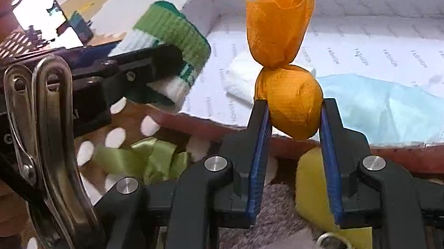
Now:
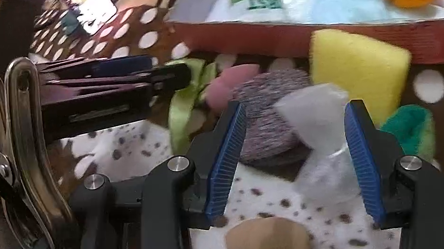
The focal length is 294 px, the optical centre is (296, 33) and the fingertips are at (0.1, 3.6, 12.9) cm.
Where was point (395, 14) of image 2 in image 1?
[399, 117]
